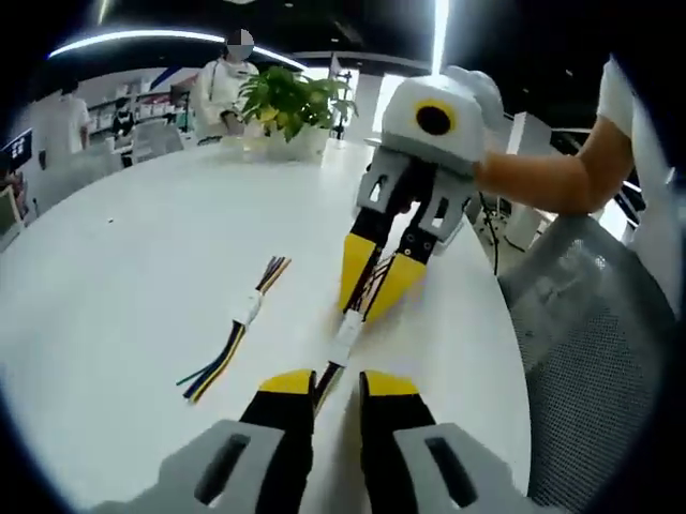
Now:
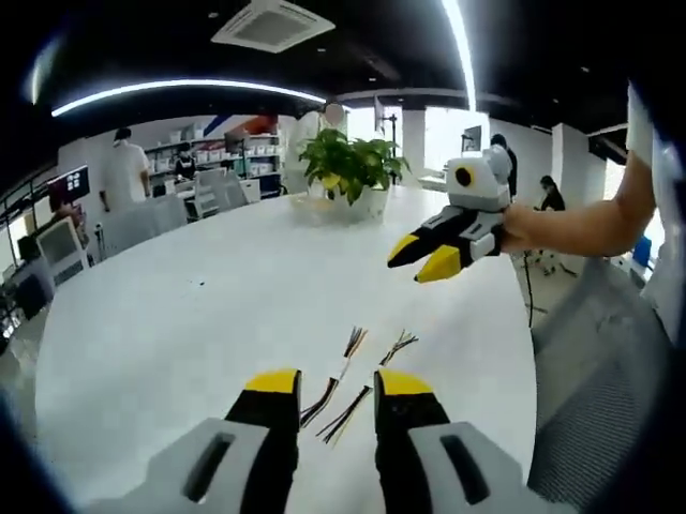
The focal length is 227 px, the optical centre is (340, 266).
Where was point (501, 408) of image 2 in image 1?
[480, 367]
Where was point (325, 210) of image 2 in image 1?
[261, 149]
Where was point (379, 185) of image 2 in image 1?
[322, 125]
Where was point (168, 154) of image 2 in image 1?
[112, 110]
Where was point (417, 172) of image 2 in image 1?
[364, 133]
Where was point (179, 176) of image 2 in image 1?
[120, 131]
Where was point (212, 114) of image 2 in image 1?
[162, 66]
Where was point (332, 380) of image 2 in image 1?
[237, 324]
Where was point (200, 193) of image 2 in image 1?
[138, 146]
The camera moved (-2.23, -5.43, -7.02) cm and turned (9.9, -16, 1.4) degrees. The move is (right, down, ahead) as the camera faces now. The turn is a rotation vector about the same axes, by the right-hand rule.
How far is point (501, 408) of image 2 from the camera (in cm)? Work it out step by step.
In image 1: (480, 367)
Lens distortion: too large to triangulate
Depth ≈ 16.9 cm
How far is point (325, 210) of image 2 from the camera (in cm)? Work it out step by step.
In image 1: (261, 149)
Lens distortion: too large to triangulate
Depth ≈ 79.0 cm
